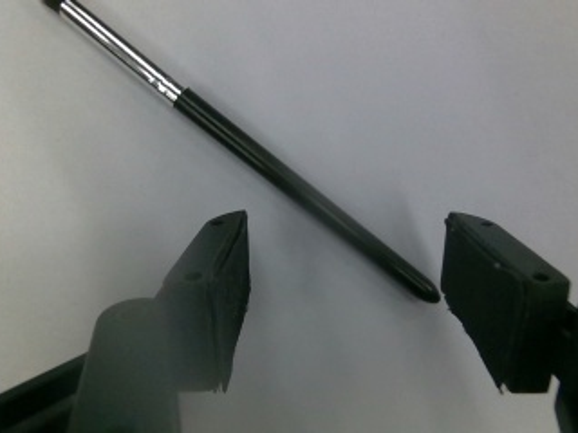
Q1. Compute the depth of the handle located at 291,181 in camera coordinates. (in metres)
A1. 0.120

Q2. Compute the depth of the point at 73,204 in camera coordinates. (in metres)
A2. 0.125

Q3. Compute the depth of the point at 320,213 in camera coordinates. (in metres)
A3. 0.122

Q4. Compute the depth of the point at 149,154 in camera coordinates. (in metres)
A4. 0.123

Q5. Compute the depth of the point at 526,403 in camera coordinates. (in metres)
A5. 0.133

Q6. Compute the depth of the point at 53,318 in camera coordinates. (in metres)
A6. 0.129

